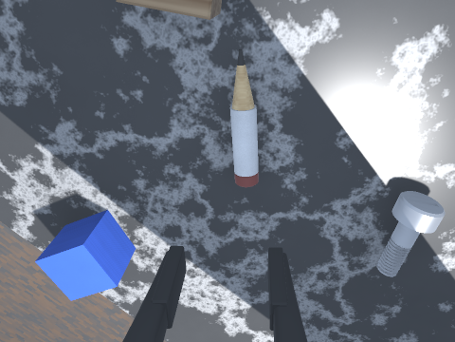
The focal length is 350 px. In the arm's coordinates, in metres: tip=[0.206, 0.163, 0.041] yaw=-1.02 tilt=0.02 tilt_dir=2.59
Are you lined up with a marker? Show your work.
Marker: pixel (244, 129)
Going straight down, the gripper lands at: (244, 138)
Gap right in the picture ≈ 0.000 m
Gap up in the picture ≈ 0.007 m
Picture right, in the arm's axes = (cos(yaw), sin(yaw)) = (cos(-1.02), sin(-1.02)) = (0.523, -0.852)
Picture up, in the arm's axes = (-sin(yaw), cos(yaw)) = (0.852, 0.523)
Move = gap right * picture right + gap up * picture up = 0.000 * (0.523, -0.852) + 0.007 * (0.852, 0.523) = (0.006, 0.004) m
Goal = tip + move = (0.206, 0.163) + (0.006, 0.004) = (0.212, 0.167) m
Distance to move = sqrt(0.006^2 + 0.004^2) = 0.007 m
Lined up (within 0.02 m)? 0.007 < 0.02, so yes
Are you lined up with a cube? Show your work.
Cube: pixel (87, 256)
Going straight down, the gripper lands at: (244, 138)
Gap right in the picture ≈ -0.107 m
Gap up in the picture ≈ -0.079 m
Picture right, in the arm's axes = (cos(yaw), sin(yaw)) = (cos(-1.02), sin(-1.02)) = (0.523, -0.852)
Picture up, in the arm's axes = (-sin(yaw), cos(yaw)) = (0.852, 0.523)
Move = gap right * picture right + gap up * picture up = -0.107 * (0.523, -0.852) + (-0.079) * (0.852, 0.523) = (-0.123, 0.050) m
Goal = tip + move = (0.206, 0.163) + (-0.123, 0.050) = (0.083, 0.213) m
Distance to move = sqrt((-0.123)^2 + 0.050^2) = 0.133 m
Lined up (within 0.02 m)? 0.133 >= 0.02, so no
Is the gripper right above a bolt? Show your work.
Bolt: pixel (412, 221)
Going straight down, the gripper lands at: (244, 138)
Gap right in the picture ≈ 0.113 m
Gap up in the picture ≈ -0.052 m
Picture right, in the arm's axes = (cos(yaw), sin(yaw)) = (cos(-1.02), sin(-1.02)) = (0.523, -0.852)
Picture up, in the arm's axes = (-sin(yaw), cos(yaw)) = (0.852, 0.523)
Move = gap right * picture right + gap up * picture up = 0.113 * (0.523, -0.852) + (-0.052) * (0.852, 0.523) = (0.015, -0.123) m
Goal = tip + move = (0.206, 0.163) + (0.015, -0.123) = (0.221, 0.040) m
Distance to move = sqrt(0.015^2 + (-0.123)^2) = 0.124 m
Lined up (within 0.02 m)? 0.124 >= 0.02, so no
